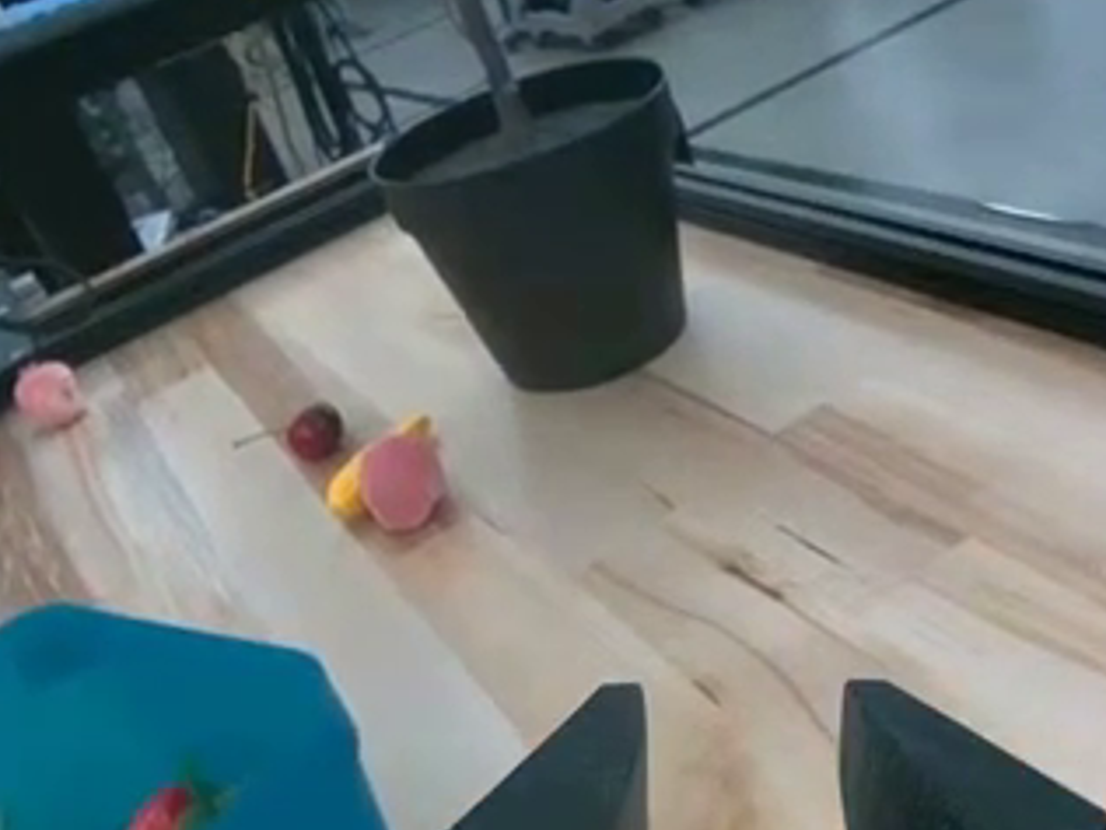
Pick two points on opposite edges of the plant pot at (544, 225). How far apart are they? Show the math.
Real span ≈ 9.5 cm
Edges: (439, 276), (672, 190)
Apparent span = √((672 - 439)² + (276 - 190)²) = 248 px
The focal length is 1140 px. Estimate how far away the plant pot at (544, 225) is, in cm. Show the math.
Distance = focal length × real span / apparent span = 1140 × 9.5 / 248 = 43.7 cm
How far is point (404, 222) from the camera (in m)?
0.428
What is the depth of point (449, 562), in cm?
39.0
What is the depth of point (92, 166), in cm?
101.5
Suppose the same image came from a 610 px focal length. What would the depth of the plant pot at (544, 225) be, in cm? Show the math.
Distance = focal length × real span / apparent span = 610 × 9.5 / 248 = 23.4 cm
